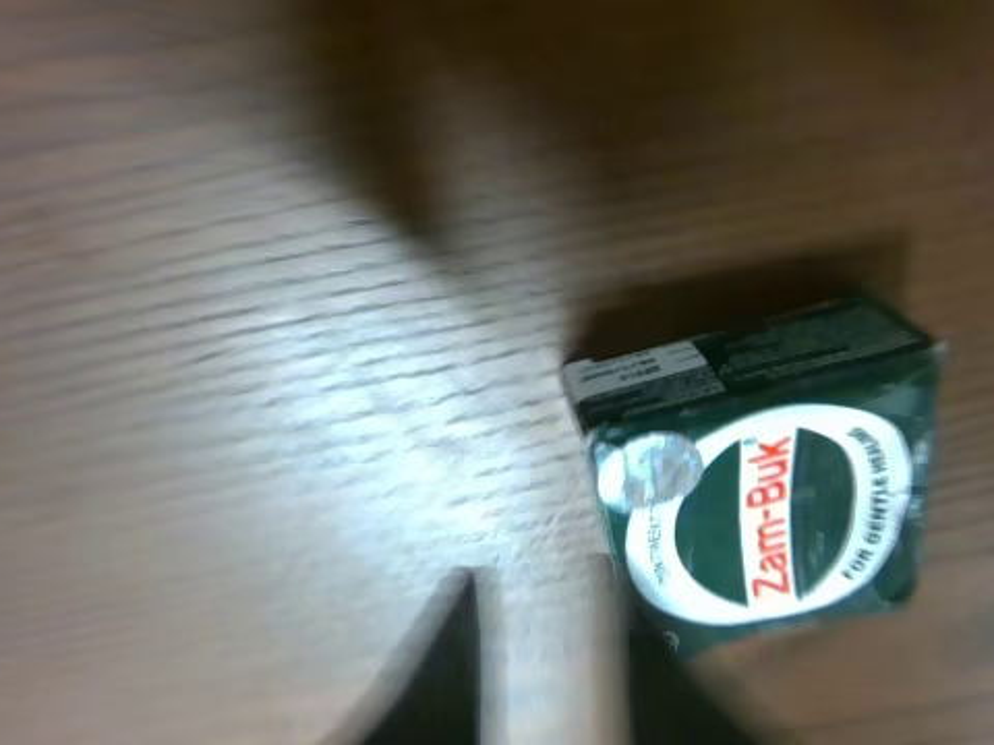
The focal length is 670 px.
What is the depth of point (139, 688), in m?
0.15
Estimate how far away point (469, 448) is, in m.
0.13
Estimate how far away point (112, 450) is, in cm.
12.2
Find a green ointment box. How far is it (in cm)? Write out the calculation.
Position in the image: (758, 427)
Opposite edges: (602, 515), (931, 437)
Apparent size = √((931 − 602)² + (515 − 437)²) = 338 px
Actual size ≈ 6.0 cm
Distance from the camera = focal length × actual size ÷ apparent size = 670 × 6.0 ÷ 338 = 11.9 cm
